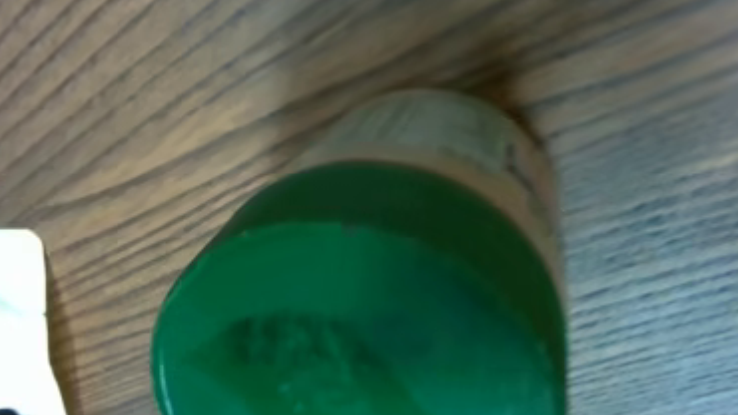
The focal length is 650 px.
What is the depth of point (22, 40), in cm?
18.5
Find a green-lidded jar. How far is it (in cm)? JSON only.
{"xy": [358, 344], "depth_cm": 9.2}
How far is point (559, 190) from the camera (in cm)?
16.3
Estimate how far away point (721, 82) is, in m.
0.14
